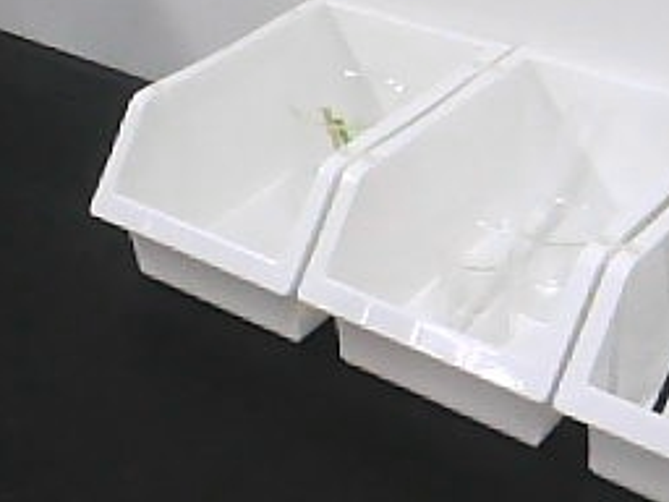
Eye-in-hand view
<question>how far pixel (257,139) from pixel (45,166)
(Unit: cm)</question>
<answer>~18cm</answer>
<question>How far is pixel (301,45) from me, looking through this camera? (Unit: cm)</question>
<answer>~87cm</answer>
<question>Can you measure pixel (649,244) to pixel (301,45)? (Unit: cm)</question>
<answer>~33cm</answer>
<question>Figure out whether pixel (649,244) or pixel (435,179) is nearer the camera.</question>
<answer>Pixel (649,244)</answer>
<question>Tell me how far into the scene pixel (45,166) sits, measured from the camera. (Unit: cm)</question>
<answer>~94cm</answer>
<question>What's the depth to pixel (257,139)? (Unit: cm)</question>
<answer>~85cm</answer>
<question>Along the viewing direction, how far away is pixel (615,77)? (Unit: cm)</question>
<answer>~78cm</answer>
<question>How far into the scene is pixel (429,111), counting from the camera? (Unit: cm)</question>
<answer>~76cm</answer>
